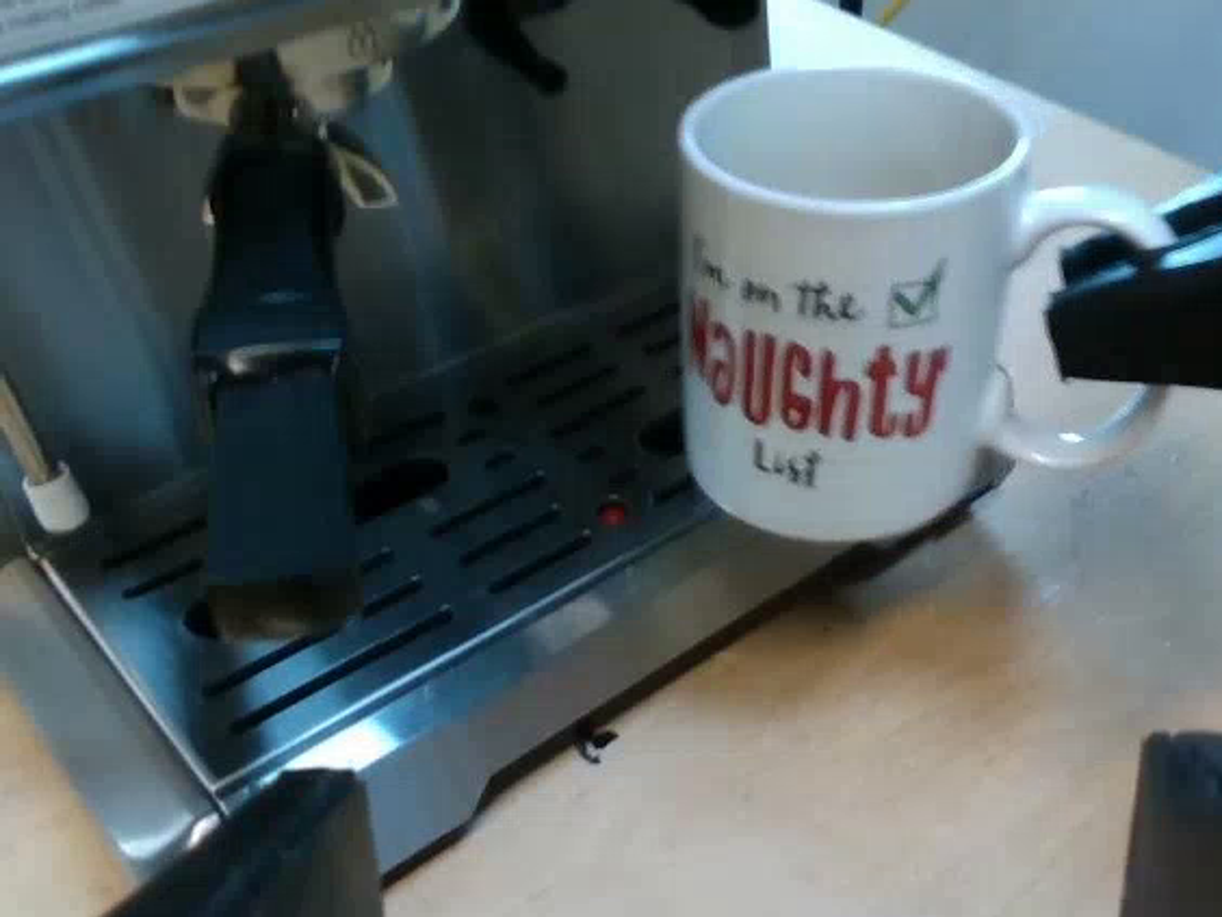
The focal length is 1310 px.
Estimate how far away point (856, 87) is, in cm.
33.6
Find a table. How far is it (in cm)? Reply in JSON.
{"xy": [932, 738], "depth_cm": 40.9}
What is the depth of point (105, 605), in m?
0.361
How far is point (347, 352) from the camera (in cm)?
22.2
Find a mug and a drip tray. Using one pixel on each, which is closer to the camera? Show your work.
Mug: pixel (846, 304), depth ~ 28.8 cm
Drip tray: pixel (434, 586), depth ~ 37.1 cm
Compare the depths: 28.8 < 37.1
Answer: mug
